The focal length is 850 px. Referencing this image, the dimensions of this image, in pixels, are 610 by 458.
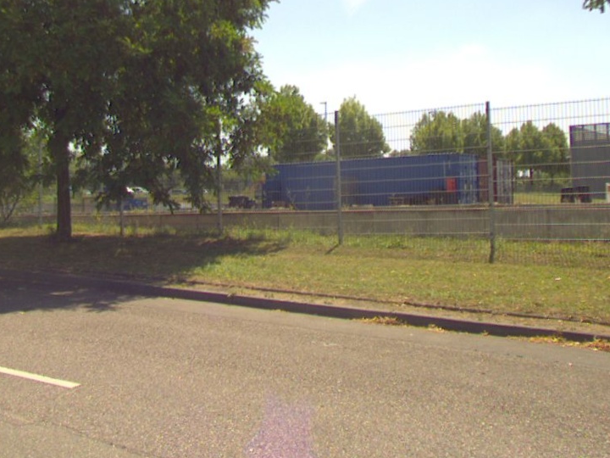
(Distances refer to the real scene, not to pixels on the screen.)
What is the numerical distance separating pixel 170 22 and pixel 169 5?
73cm

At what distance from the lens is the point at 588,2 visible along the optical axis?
1039cm

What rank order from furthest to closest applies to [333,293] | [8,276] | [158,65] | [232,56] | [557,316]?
[232,56], [158,65], [8,276], [333,293], [557,316]

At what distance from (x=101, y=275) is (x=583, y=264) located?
6161 millimetres

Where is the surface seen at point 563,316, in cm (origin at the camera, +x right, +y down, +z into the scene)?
(236, 77, 814)

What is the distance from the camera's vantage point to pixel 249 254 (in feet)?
43.1

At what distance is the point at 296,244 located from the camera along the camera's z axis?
44.5 feet

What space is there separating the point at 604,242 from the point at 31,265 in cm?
824

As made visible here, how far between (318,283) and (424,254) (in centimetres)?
257

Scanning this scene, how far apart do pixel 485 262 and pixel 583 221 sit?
253cm

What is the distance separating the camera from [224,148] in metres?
14.2

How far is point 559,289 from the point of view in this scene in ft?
30.2

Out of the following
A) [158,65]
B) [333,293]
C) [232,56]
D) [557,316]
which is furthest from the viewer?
[232,56]

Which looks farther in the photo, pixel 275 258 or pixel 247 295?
pixel 275 258

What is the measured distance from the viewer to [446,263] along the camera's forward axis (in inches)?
442

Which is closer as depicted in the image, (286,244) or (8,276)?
(8,276)

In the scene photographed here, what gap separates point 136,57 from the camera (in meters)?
11.4

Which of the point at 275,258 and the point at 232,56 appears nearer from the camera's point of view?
the point at 275,258

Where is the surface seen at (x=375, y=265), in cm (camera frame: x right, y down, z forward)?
(91, 46, 1131)

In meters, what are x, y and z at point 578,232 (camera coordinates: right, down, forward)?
(3.78, 0.03, 12.29)

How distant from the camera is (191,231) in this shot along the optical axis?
1581 cm

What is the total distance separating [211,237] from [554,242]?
563 cm

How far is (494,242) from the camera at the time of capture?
12.3 meters
